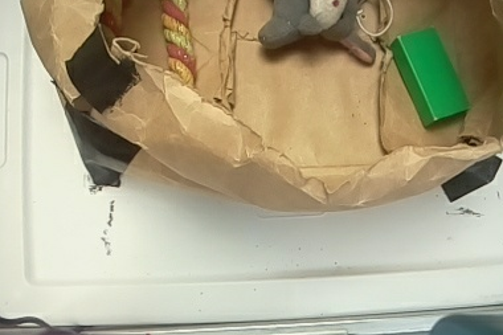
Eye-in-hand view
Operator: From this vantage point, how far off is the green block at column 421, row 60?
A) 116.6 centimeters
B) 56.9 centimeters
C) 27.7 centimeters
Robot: C) 27.7 centimeters
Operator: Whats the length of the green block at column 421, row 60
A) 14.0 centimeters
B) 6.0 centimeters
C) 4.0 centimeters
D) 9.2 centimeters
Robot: B) 6.0 centimeters
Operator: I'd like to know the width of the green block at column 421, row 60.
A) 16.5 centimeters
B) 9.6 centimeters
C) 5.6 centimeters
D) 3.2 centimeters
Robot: D) 3.2 centimeters
